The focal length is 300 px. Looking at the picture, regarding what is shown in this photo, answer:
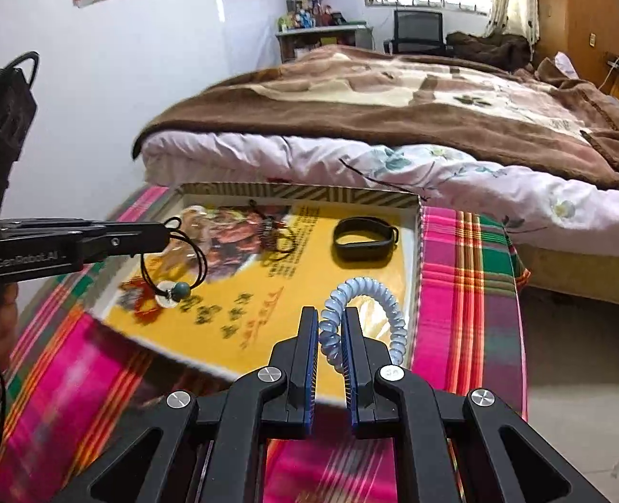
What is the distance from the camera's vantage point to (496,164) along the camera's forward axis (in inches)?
18.98

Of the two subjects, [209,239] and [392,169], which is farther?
[392,169]

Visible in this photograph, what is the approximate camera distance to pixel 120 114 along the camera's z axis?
1155 millimetres

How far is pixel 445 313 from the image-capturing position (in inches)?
9.13

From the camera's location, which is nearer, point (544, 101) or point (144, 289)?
point (144, 289)

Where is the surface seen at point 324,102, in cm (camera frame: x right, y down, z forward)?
(4.0, -45.4, 81.7)

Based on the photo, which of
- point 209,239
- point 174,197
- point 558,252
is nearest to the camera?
point 209,239

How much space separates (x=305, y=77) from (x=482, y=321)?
1.070m

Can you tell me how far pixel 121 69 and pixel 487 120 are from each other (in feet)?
5.310

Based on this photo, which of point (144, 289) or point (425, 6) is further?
point (425, 6)

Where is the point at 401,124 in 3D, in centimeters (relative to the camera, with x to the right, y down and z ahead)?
(21.9, -30.8, 64.2)

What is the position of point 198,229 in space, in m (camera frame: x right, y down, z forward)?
(-0.124, -0.023, 0.310)

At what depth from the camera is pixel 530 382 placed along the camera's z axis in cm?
56.3

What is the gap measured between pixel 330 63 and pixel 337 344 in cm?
125.1

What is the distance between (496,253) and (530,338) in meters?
0.636

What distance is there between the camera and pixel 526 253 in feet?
1.580

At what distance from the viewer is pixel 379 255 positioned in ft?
0.907

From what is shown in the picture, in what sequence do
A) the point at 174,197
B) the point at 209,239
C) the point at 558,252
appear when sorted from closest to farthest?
the point at 209,239, the point at 174,197, the point at 558,252

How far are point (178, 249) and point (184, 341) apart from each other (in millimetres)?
101

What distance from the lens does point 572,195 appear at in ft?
1.344

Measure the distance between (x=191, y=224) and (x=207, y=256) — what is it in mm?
40

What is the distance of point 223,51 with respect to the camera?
163.4cm

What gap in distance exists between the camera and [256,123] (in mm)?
705
